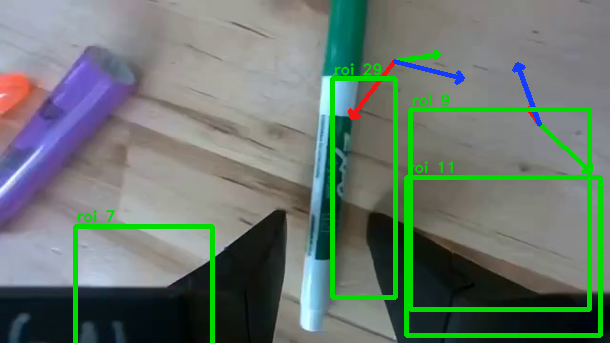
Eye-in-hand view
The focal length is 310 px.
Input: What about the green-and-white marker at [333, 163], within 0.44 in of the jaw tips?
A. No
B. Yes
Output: A. No
